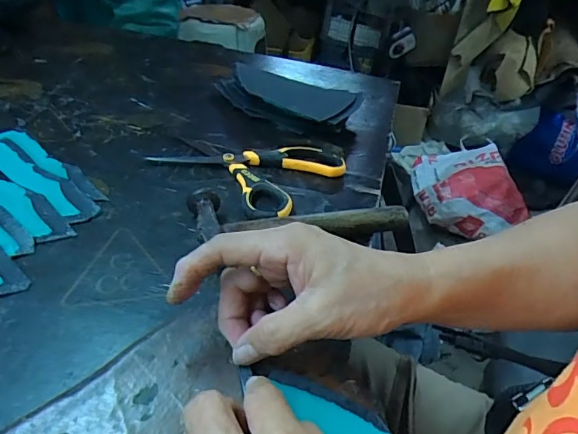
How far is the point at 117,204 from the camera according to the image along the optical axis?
419 millimetres

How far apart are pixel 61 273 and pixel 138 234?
0.066m

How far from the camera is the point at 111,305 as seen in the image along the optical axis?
33.0cm

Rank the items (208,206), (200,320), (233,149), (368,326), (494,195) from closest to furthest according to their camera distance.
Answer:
(368,326) < (200,320) < (208,206) < (233,149) < (494,195)

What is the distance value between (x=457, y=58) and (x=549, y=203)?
2.174 feet

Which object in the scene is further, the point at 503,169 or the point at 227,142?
the point at 503,169

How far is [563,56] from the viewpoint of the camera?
5.551ft

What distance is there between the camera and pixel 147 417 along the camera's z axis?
9.73 inches

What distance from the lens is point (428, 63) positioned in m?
1.885

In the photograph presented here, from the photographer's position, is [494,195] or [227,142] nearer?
[227,142]

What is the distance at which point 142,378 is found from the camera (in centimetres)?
26.5

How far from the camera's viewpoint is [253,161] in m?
0.486

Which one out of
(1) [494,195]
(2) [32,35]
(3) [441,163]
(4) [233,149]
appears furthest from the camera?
(3) [441,163]

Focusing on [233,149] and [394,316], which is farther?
[233,149]

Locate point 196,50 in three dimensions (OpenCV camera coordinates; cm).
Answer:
(-15.3, -27.4, 76.0)

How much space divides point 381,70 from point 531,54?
0.534 metres

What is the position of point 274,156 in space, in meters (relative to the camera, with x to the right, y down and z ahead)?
(-0.016, -0.065, 0.495)

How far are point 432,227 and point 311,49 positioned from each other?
1053mm

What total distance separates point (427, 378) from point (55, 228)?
35.2 cm

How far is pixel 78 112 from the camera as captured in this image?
553mm

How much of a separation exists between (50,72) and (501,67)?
61.38 inches

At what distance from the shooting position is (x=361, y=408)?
259 millimetres

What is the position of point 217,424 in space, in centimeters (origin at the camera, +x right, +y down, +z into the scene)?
(-3.0, 8.6, 19.0)
